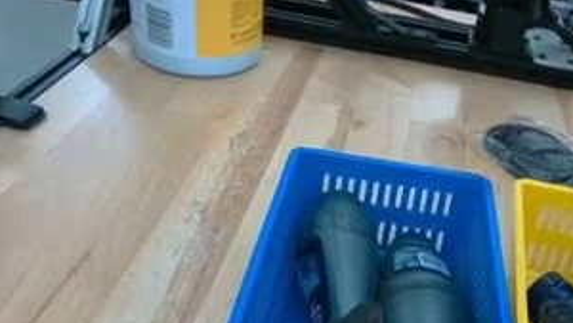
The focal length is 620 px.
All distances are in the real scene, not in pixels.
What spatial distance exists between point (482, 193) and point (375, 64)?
0.300 metres

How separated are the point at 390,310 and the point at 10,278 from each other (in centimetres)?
19.5

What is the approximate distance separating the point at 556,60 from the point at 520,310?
42.0cm

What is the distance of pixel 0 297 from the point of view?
12.79 inches

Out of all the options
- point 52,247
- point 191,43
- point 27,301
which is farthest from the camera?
point 191,43

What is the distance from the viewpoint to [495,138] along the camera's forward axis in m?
0.483

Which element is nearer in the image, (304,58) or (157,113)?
(157,113)

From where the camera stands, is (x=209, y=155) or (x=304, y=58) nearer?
(x=209, y=155)

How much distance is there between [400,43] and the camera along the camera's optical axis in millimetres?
616

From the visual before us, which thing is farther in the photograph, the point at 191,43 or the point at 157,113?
the point at 191,43

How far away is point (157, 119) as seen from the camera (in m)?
0.485

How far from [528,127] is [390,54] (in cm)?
17.1

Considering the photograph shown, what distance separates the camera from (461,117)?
1.719ft

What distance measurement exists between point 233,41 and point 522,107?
261 millimetres

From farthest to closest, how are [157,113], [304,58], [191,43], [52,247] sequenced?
1. [304,58]
2. [191,43]
3. [157,113]
4. [52,247]

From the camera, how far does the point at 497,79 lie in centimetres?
59.8

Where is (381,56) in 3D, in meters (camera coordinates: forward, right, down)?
(0.624, 0.097, -0.104)

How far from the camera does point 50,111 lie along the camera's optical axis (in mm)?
484

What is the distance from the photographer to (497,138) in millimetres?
484

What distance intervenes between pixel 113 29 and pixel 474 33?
344mm

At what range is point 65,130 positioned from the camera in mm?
463

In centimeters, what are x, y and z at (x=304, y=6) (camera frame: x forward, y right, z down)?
(66.1, 2.3, -15.8)

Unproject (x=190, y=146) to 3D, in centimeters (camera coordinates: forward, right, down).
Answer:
(45.6, -6.4, -1.0)
